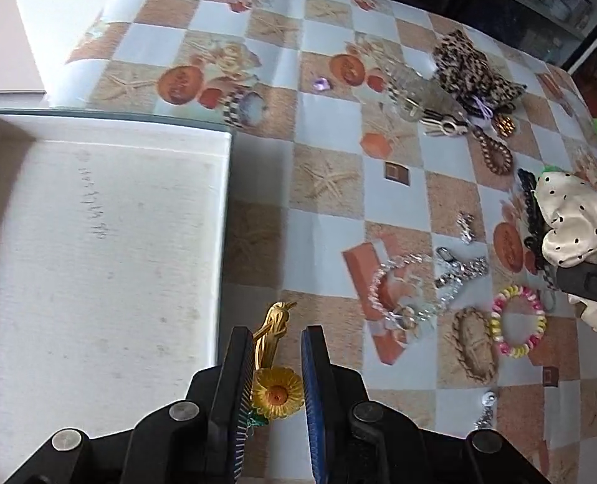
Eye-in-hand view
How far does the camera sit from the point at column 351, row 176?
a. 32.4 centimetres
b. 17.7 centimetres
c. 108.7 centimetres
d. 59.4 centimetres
a. 32.4 centimetres
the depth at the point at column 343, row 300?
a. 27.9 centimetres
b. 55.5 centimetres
a. 27.9 centimetres
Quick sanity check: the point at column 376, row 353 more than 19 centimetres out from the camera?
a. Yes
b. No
a. Yes
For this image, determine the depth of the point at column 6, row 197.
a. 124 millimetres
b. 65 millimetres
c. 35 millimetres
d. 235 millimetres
d. 235 millimetres
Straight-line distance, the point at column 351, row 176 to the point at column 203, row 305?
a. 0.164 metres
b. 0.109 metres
a. 0.164 metres
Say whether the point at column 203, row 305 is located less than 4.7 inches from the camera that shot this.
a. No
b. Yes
a. No
